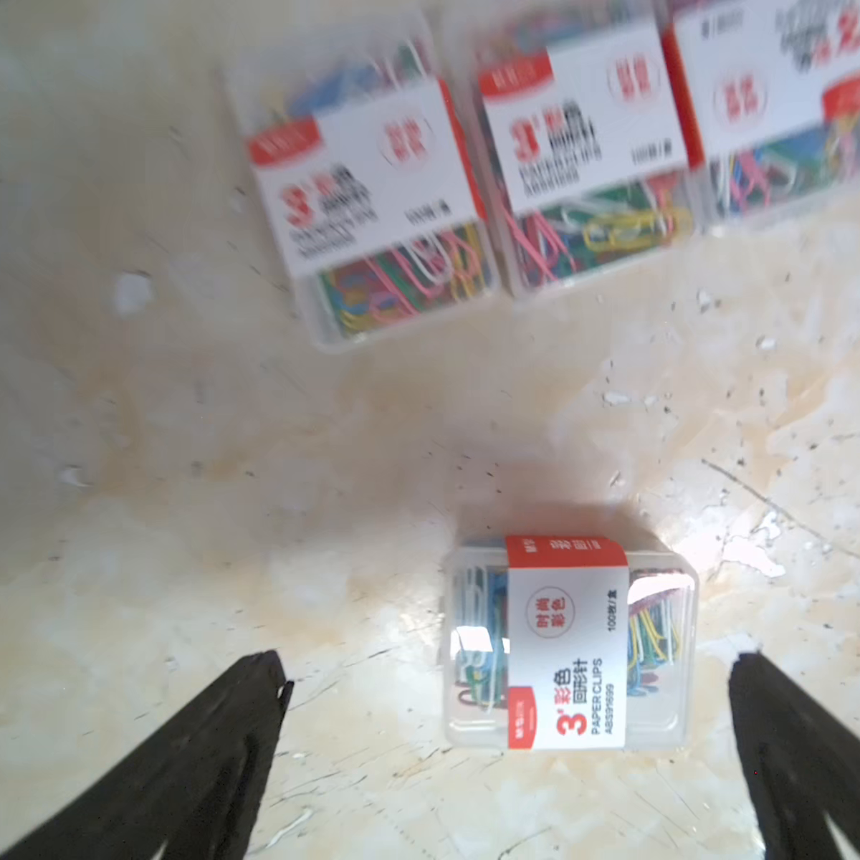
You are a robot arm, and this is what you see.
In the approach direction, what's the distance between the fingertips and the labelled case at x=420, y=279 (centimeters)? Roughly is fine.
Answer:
Close to 6 centimeters.
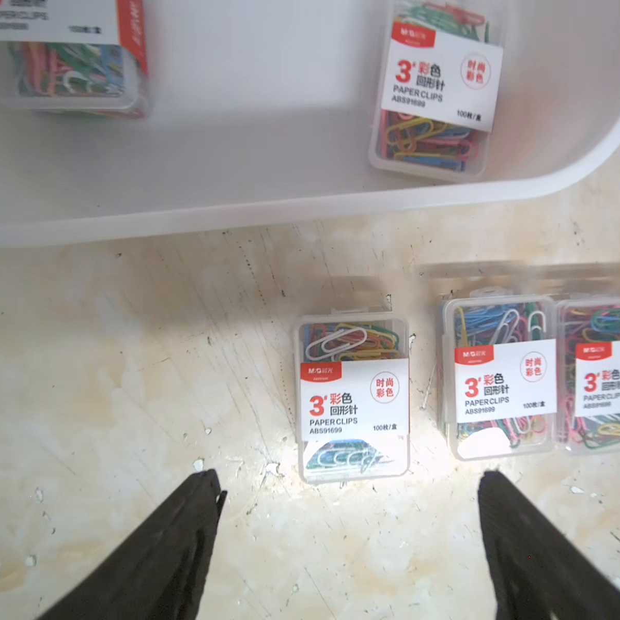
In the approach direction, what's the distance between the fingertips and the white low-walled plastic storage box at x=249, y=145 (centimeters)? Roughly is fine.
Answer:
Close to 11 centimeters.
